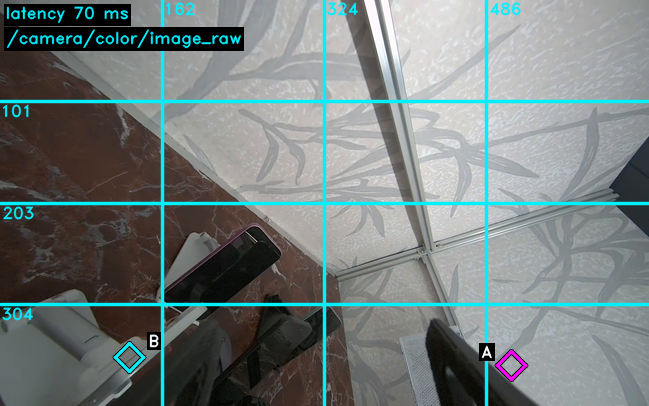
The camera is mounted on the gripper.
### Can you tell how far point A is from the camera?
0.644 m

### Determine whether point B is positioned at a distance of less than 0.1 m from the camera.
no

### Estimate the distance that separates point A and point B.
0.887 m

